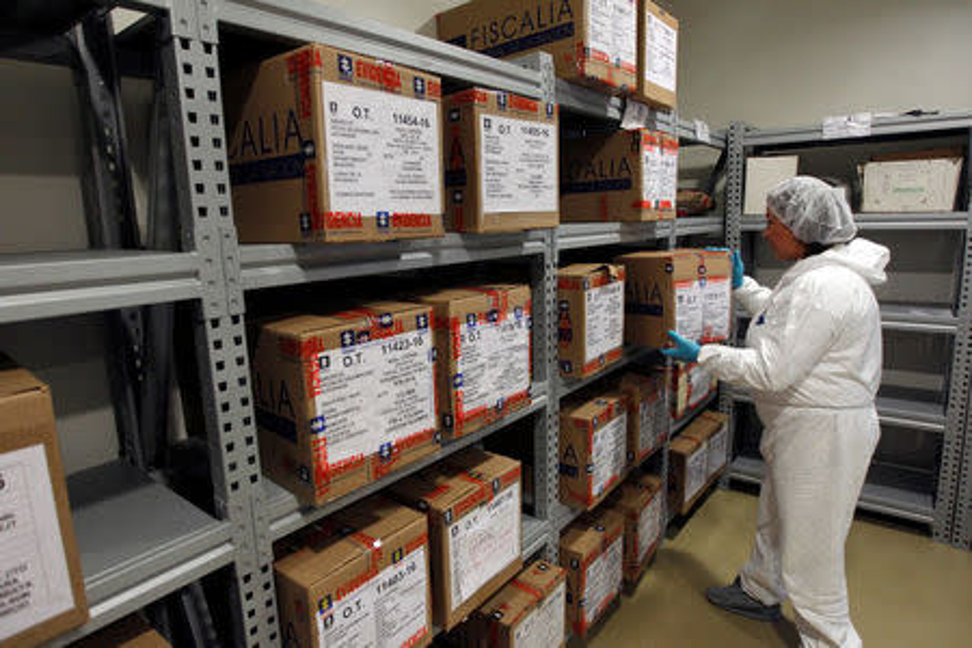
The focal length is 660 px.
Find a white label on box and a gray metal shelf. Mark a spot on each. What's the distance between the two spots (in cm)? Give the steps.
White label on box: at (374, 394), depth ≈ 139.0 cm
Gray metal shelf: at (376, 255), depth ≈ 143.7 cm
Difference in the image plane ≈ 29.5 cm
Depth difference = 143.7 − 139.0 = 4.7 cm
Distance = √(difference in the image plane² + depth difference²) = √(29.5² + 4.7²) = 29.9 cm
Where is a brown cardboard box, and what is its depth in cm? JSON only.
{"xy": [333, 150], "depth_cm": 127.0}
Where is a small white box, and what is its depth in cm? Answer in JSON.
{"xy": [910, 184], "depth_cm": 294.8}
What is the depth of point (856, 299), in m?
2.151
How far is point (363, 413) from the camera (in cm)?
137.8
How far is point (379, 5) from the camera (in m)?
2.175
